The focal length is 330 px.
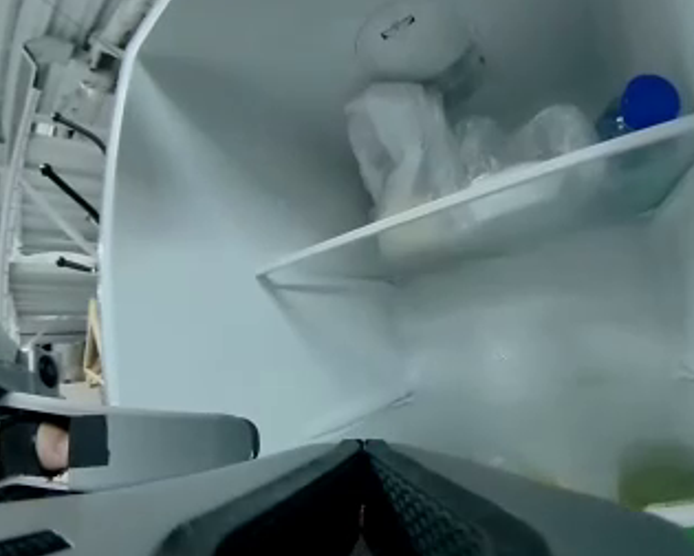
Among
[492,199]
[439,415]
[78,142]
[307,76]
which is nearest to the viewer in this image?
[492,199]

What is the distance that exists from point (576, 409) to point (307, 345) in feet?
1.192

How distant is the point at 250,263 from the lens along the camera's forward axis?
0.348 m

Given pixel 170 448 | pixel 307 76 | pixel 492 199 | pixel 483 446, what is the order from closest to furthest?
pixel 170 448, pixel 492 199, pixel 307 76, pixel 483 446

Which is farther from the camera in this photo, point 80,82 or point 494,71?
point 80,82

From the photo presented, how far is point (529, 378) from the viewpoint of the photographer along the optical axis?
0.418 metres

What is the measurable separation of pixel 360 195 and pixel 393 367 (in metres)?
0.285

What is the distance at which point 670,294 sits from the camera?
12.19 inches

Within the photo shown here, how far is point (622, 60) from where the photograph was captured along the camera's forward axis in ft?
0.794

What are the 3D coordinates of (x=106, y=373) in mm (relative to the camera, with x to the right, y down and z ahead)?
(-188, 75, 227)

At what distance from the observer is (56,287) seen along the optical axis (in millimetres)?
991

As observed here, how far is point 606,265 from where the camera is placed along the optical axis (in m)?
0.367

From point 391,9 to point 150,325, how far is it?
35.7cm

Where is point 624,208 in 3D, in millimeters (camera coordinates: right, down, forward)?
(310, -77, 300)

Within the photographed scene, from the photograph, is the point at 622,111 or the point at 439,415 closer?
the point at 622,111

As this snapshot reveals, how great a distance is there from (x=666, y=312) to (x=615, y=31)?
0.330 meters

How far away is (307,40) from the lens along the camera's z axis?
29.6 cm

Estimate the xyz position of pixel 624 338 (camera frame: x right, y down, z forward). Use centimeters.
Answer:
(35.4, 8.0, 34.6)

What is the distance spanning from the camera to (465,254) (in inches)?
17.30

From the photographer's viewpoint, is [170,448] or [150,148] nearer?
[170,448]

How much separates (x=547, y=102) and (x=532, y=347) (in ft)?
1.146

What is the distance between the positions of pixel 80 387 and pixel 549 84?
1.357m

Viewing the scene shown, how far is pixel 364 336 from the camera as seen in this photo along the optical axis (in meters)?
0.472
